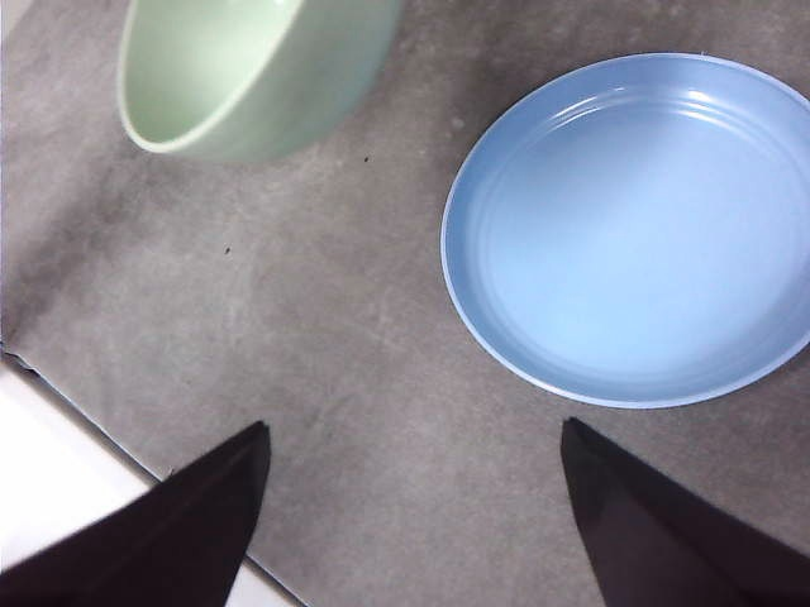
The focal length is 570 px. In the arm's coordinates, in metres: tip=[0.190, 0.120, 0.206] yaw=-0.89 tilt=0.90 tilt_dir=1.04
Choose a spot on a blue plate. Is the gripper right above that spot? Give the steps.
Blue plate: pixel (641, 228)
Going straight down, the gripper lands at: (566, 520)
Offset right in the image ≈ 0.057 m
Offset up in the image ≈ 0.147 m
Image right, in the arm's axes = (cos(yaw), sin(yaw)) = (cos(-0.89), sin(-0.89)) = (0.629, -0.777)
Image up, in the arm's axes = (-sin(yaw), cos(yaw)) = (0.777, 0.629)
Move = offset right × image right + offset up × image up = 0.057 × (0.629, -0.777) + 0.147 × (0.777, 0.629) = (0.150, 0.048) m
Goal = tip + move = (0.190, 0.120) + (0.150, 0.048) = (0.340, 0.168) m
Distance to move = √(0.150² + 0.048²) = 0.157 m
Lined up (within 0.02 m)? 0.157 ≥ 0.02, so no
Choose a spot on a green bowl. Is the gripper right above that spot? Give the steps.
Green bowl: pixel (255, 71)
Going straight down, the gripper lands at: (566, 520)
Offset right in the image ≈ -0.057 m
Offset up in the image ≈ 0.125 m
Image right, in the arm's axes = (cos(yaw), sin(yaw)) = (cos(-0.89), sin(-0.89)) = (0.629, -0.777)
Image up, in the arm's axes = (-sin(yaw), cos(yaw)) = (0.777, 0.629)
Move = offset right × image right + offset up × image up = -0.057 × (0.629, -0.777) + 0.125 × (0.777, 0.629) = (0.061, 0.123) m
Goal = tip + move = (0.190, 0.120) + (0.061, 0.123) = (0.251, 0.243) m
Distance to move = √(0.061² + 0.123²) = 0.137 m
Lined up (within 0.02 m)? 0.137 ≥ 0.02, so no
